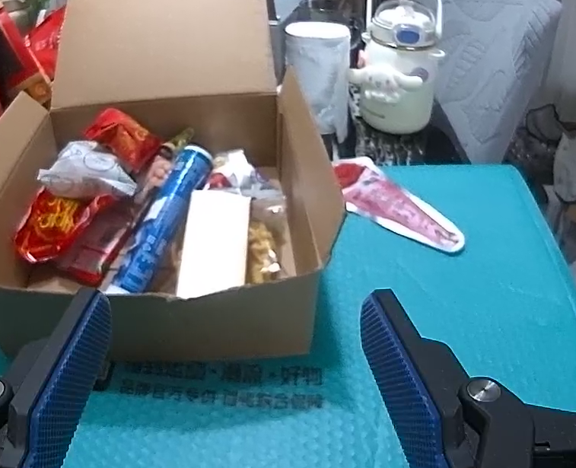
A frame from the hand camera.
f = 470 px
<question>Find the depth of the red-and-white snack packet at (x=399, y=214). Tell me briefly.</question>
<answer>The red-and-white snack packet at (x=399, y=214) sits about 425 millimetres away.</answer>
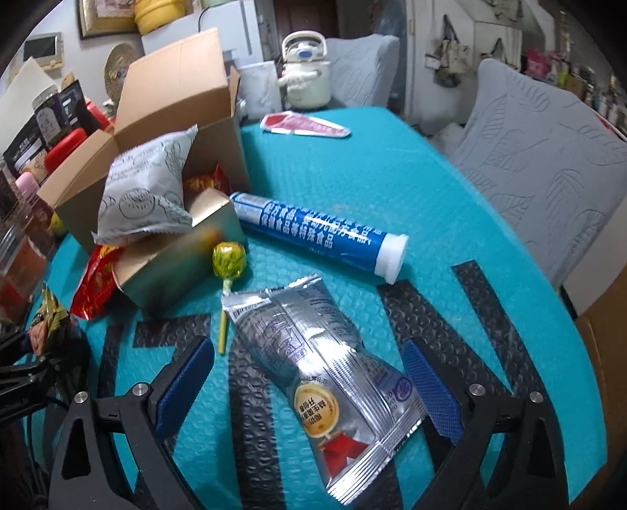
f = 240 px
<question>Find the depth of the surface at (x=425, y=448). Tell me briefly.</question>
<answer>The surface at (x=425, y=448) sits about 87 millimetres away.</answer>
